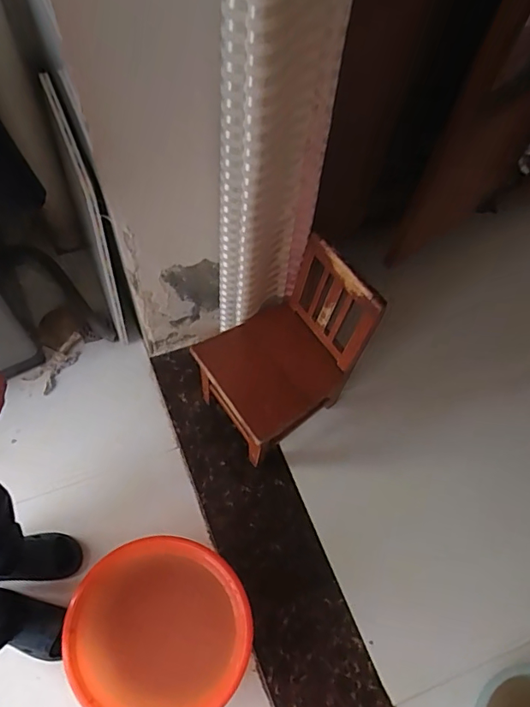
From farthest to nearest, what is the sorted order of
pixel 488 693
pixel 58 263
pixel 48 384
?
pixel 58 263 > pixel 48 384 > pixel 488 693

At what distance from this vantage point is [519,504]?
1403 millimetres

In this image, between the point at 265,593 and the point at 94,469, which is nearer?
the point at 265,593

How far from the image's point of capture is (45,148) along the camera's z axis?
4.294 feet

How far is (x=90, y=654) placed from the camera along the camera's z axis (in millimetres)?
992

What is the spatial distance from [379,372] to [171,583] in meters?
0.920

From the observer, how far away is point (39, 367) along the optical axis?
4.754 feet

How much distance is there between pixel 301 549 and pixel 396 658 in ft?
1.127

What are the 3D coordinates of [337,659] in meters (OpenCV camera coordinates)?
(0.177, 0.754, 1.115)

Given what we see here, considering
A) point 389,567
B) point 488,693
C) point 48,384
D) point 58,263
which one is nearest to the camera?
point 488,693

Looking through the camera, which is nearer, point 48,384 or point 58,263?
point 48,384

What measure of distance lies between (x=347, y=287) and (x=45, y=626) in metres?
1.026

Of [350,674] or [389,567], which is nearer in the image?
[350,674]

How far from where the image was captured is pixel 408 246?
5.768ft

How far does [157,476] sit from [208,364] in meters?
0.400

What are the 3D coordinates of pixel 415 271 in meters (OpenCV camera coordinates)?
(0.483, -0.238, 1.690)

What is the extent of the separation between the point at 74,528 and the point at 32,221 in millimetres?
930

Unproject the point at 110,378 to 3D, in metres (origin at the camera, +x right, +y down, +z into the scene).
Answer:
(-0.458, 0.093, 1.461)

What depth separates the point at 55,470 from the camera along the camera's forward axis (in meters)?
1.346

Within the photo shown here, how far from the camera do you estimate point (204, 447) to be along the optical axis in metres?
1.364

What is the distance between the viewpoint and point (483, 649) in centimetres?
112.0

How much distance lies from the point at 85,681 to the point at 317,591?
576 mm

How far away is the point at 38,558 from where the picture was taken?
1.160m
